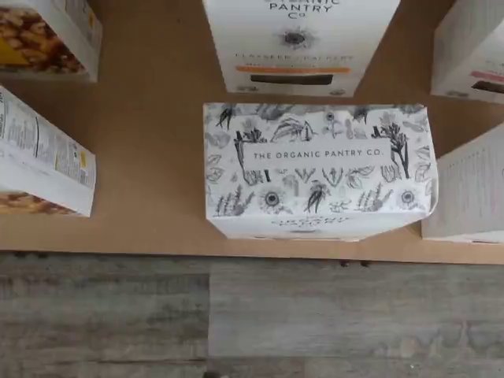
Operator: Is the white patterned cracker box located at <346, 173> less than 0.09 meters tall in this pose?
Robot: No.
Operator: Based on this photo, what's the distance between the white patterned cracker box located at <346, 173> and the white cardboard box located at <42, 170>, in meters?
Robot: 0.21
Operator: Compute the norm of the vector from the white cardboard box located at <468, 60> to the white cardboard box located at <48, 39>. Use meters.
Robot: 0.33
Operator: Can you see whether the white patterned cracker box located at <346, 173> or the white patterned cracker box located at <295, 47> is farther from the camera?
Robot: white patterned cracker box located at <295, 47>
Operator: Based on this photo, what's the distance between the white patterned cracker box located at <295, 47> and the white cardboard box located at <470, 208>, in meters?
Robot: 0.17
